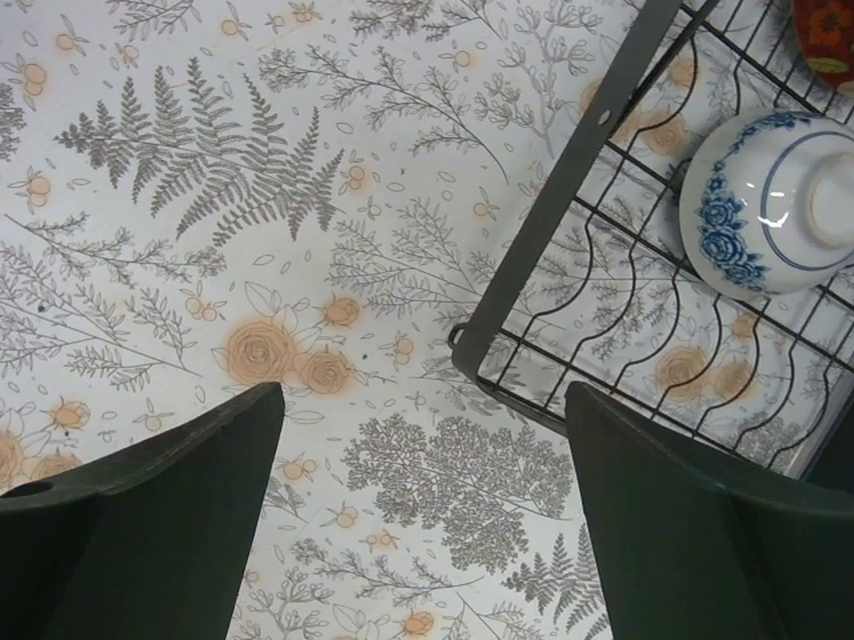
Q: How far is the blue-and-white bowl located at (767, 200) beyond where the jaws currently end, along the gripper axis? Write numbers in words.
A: fifteen centimetres
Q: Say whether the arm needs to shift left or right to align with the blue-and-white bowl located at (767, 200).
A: right
